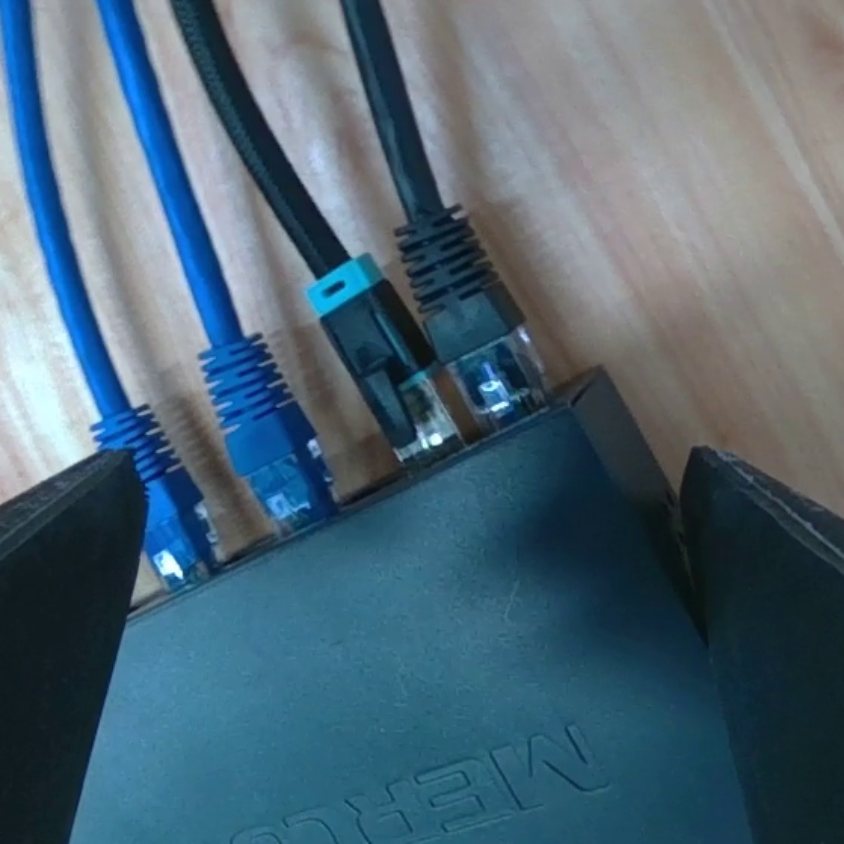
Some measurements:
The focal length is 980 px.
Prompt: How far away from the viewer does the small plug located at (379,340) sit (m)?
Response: 0.150 metres

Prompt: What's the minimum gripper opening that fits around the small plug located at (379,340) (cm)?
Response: 1.3 centimetres

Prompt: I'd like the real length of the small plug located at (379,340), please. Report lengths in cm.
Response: 3.3 centimetres

